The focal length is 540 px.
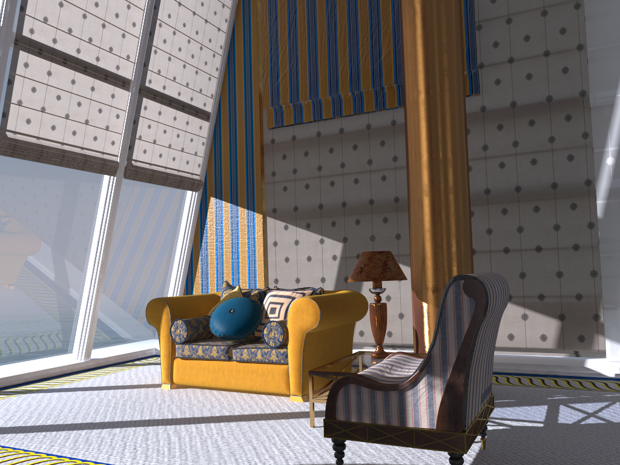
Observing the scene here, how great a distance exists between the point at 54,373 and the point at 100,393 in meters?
1.32

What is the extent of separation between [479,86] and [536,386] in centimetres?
318

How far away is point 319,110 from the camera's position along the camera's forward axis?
21.6 feet

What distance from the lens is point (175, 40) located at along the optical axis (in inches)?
252

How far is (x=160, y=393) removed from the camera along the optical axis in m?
4.64

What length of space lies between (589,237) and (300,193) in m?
3.30

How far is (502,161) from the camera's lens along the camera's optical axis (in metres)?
5.69

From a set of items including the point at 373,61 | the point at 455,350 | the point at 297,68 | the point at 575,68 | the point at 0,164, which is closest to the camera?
the point at 455,350

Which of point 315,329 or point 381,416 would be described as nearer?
point 381,416

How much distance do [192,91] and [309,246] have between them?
2.48 meters

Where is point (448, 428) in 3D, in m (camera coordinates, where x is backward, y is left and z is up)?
(-2.30, -0.55, -0.81)

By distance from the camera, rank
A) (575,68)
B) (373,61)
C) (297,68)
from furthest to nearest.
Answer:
1. (297,68)
2. (373,61)
3. (575,68)

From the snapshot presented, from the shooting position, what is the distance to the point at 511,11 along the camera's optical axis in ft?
18.8

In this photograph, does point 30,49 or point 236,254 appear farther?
point 236,254

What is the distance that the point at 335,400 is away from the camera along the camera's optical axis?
254 centimetres

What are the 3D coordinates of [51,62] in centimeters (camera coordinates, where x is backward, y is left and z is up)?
(-508, 255, 167)

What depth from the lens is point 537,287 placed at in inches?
216

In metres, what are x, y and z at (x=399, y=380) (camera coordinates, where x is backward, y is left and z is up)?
(-2.52, -0.37, -0.67)

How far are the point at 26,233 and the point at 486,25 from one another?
84.9ft

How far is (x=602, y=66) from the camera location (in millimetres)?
5181

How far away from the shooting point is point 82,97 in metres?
5.44

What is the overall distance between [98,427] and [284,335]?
1464mm
